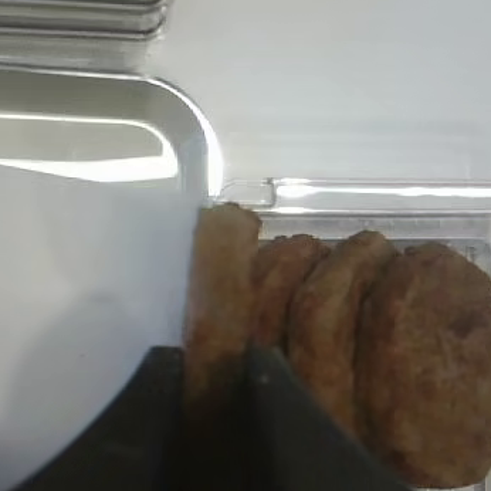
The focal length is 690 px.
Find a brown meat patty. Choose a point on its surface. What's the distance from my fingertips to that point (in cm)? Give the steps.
Where the fingertips would meet: at (214, 400), depth ≈ 12.2 cm
Brown meat patty: at (434, 361), depth ≈ 22.4 cm
Forward = object depth - fingertip depth = 22.4 - 12.2 = 10.2 cm
Right of the fingertips ≈ 7.1 cm
Down from the fingertips ≈ 0.8 cm
Straight-line distance = √(forward² + right² + down²) = √(10.2² + 7.1² + 0.8²) = 12.5 cm
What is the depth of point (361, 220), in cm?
25.5
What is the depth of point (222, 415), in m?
0.112
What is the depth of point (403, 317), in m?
0.220
